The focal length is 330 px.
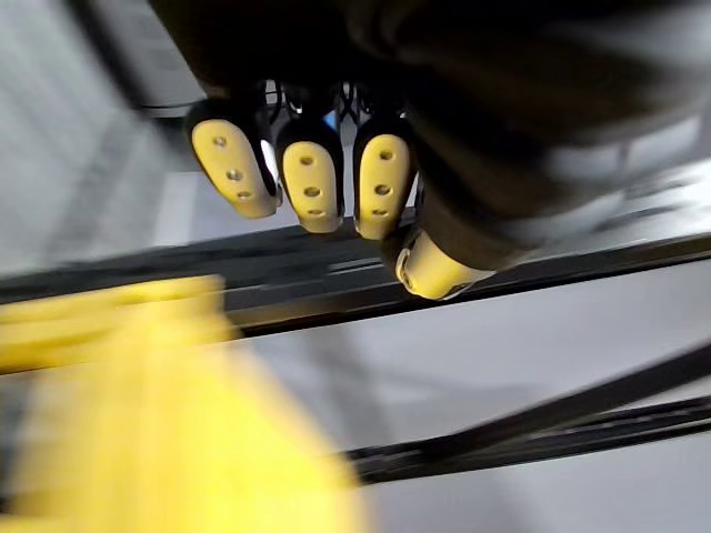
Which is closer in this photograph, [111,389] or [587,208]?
[587,208]

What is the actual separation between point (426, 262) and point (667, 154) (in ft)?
0.173

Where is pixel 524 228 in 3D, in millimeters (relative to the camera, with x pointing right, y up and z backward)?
(32, 9, -68)

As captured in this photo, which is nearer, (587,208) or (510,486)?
(587,208)

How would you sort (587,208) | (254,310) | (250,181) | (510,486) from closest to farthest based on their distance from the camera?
1. (587,208)
2. (250,181)
3. (254,310)
4. (510,486)

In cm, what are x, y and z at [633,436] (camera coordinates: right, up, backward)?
(17.1, -10.3, -21.1)

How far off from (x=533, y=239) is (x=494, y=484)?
0.191 meters

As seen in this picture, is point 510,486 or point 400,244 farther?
point 510,486

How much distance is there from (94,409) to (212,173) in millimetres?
90

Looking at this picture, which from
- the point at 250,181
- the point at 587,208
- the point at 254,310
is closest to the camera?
the point at 587,208

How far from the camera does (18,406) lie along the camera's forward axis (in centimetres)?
12.1

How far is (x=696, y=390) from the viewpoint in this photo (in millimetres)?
220

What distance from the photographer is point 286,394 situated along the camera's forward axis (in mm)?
204

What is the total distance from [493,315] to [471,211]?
0.546 feet

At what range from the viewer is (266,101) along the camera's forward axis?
8.8cm

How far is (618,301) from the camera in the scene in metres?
0.224

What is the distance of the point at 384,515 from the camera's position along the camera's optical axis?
7.59 inches

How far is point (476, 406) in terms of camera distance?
213mm

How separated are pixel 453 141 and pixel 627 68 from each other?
2.5 centimetres

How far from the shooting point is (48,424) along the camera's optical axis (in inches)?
4.60

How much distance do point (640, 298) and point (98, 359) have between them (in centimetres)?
30.0

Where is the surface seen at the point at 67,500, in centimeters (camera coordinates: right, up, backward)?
(-8.2, -6.2, -9.1)

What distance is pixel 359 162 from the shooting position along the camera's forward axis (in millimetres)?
86
